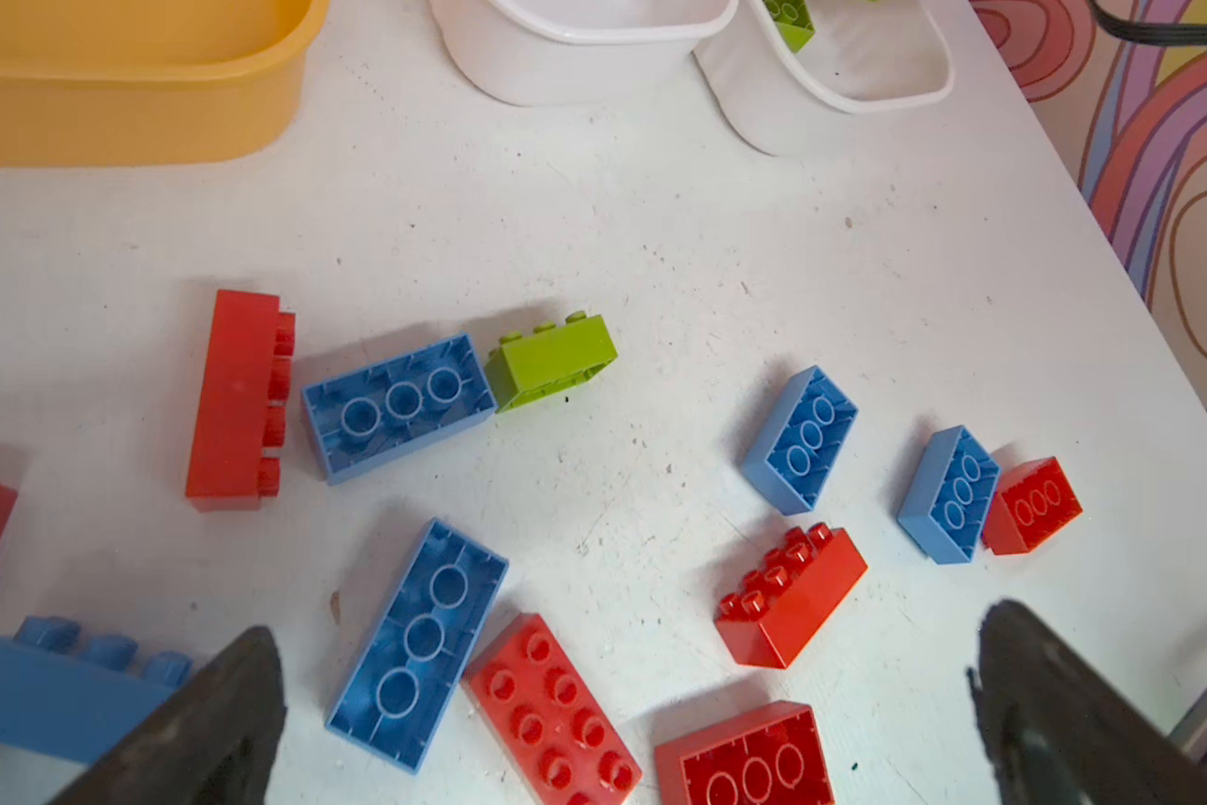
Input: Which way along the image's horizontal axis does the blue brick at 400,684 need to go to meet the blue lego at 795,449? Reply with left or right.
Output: right
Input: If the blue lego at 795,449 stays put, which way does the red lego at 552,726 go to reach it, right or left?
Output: right
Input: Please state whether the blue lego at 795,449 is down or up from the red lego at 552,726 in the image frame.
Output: up
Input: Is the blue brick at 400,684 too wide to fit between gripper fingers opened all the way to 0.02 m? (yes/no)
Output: Yes
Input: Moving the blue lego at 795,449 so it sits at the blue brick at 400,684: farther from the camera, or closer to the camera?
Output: closer
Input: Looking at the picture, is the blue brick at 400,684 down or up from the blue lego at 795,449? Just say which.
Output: down
